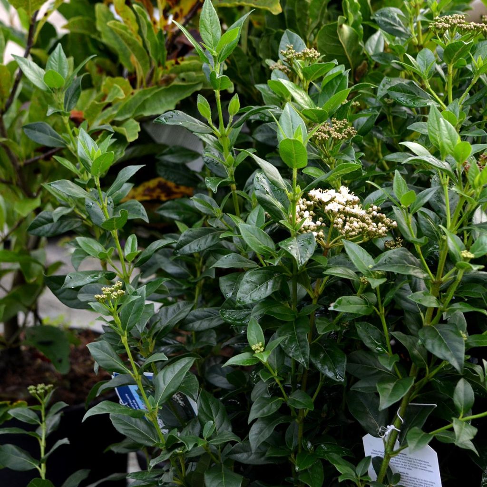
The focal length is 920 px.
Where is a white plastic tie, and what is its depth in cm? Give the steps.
Position in the image: (389, 429)
Opposite edges: (380, 437), (402, 418)
Span in pixels = √((402 - 380)² + (437 - 418)²) = 29 px
Physical span ≈ 2.3 cm
Depth = focal length · physical span / span in pixels = 920 · 2.3 / 29 = 73.0 cm
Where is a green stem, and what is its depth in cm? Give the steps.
Position in the image: (139, 380)
Opposite edges: (114, 312), (163, 447)
Span in pixels = √((163 - 114)² + (447 - 312)²) = 144 px
Physical span ≈ 11.5 cm
Depth = focal length · physical span / span in pixels = 920 · 11.5 / 144 = 73.5 cm
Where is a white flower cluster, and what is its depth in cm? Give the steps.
Position in the image: (342, 215)
Opposite edges: (297, 205), (395, 226)
Span in pixels = √((395 - 297)² + (226 - 205)²) = 100 px
Physical span ≈ 7.7 cm
Depth = focal length · physical span / span in pixels = 920 · 7.7 / 100 = 70.8 cm
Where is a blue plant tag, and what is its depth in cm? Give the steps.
Position in the image: (138, 401)
Opposite edges: (115, 390), (197, 406)
Span in pixels = √((197 - 115)² + (406 - 390)²) = 84 px
Physical span ≈ 7.7 cm
Depth = focal length · physical span / span in pixels = 920 · 7.7 / 84 = 84.3 cm
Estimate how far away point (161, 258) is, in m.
0.927
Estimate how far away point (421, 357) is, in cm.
69.2
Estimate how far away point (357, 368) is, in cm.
72.8
